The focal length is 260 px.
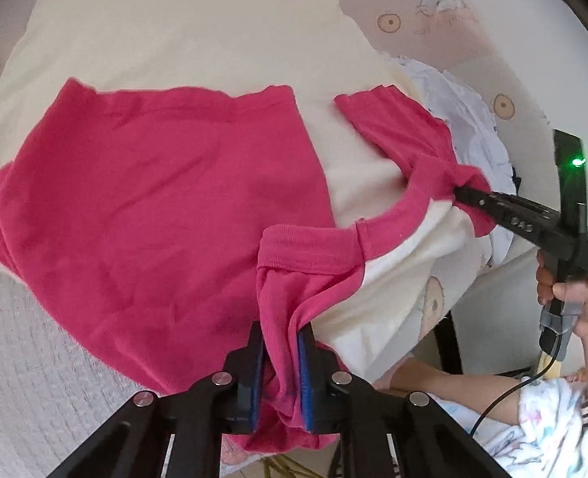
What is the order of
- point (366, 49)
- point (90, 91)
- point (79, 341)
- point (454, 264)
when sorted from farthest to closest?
point (366, 49) > point (454, 264) > point (90, 91) > point (79, 341)

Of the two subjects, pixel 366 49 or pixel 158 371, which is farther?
pixel 366 49

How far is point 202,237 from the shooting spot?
130 mm

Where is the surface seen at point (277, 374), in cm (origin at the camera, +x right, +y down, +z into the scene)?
(-0.6, 5.3, 9.0)

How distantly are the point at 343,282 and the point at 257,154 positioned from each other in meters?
0.10

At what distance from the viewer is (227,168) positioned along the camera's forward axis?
15.2 centimetres

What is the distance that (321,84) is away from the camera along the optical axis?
0.24m

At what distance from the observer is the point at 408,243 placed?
14.8 centimetres

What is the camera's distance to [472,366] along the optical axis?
73.2 centimetres

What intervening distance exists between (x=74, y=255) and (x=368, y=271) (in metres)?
0.15

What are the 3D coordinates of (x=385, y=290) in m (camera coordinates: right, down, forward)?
(0.063, 0.034, 0.164)

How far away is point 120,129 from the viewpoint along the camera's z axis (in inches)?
4.97

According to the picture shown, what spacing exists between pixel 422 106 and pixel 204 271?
1.356 ft

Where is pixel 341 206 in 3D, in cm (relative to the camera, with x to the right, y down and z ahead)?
(3.6, -2.5, 19.3)

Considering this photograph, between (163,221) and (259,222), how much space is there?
54mm

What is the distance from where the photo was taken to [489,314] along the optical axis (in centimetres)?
62.5

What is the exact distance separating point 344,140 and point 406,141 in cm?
10.2

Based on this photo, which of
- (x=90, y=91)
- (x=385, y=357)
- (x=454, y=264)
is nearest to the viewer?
(x=90, y=91)

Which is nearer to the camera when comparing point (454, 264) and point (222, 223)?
point (222, 223)

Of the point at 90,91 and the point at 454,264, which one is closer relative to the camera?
the point at 90,91

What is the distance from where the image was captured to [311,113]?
216 millimetres

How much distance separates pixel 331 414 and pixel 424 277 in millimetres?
167

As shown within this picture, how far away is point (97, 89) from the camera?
12.7 cm
